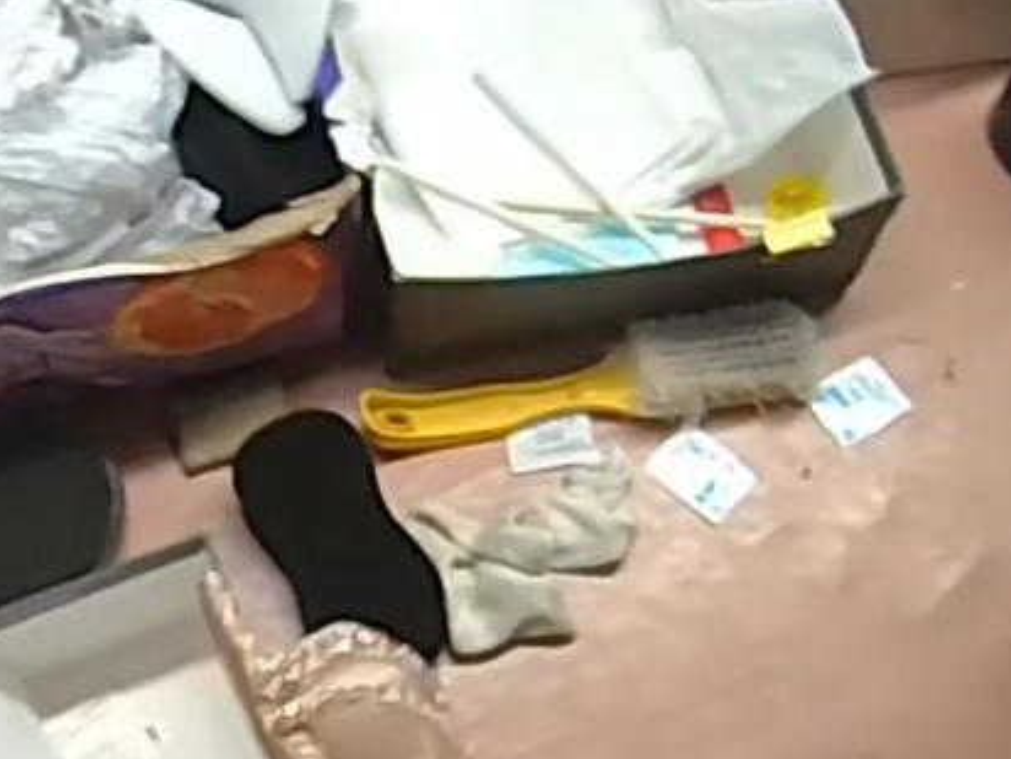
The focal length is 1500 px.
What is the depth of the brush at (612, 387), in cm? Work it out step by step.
Edges: (356, 421), (819, 348)
Physical span parallel to the image plane ~ 23.0 cm
Span in the image = sqrt((819 - 356)**2 + (421 - 348)**2) = 469 px
Distance = focal length * physical span / span in the image = 1500 * 23.0 / 469 = 73.6 cm
